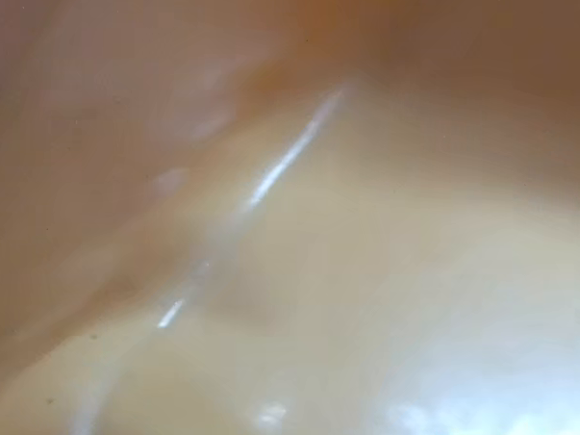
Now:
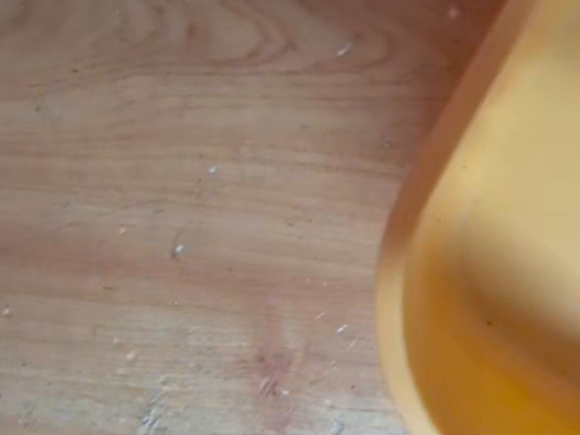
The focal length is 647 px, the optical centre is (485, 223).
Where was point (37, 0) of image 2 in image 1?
out of view
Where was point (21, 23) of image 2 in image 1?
out of view
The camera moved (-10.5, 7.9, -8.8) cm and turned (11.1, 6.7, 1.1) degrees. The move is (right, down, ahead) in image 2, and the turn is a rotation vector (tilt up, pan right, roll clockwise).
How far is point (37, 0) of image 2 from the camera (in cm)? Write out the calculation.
Same point in image 1: out of view, so can't triangulate
Depth by eye: about 18.0 cm
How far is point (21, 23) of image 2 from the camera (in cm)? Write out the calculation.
Same point in image 1: out of view, so can't triangulate
Depth by eye: about 18.0 cm
